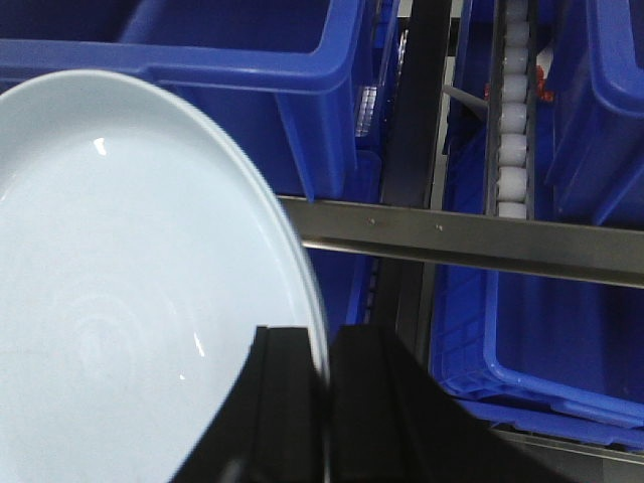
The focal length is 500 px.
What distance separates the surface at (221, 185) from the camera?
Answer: 142mm
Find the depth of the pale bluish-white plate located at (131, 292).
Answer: 152mm
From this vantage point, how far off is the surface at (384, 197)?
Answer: 427mm
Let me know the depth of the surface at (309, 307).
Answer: 113mm
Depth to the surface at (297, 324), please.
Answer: 129mm
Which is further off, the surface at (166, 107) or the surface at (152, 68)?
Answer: the surface at (152, 68)
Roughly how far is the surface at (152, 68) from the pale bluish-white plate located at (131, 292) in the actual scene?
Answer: 200mm
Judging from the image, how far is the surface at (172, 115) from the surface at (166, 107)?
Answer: 3mm
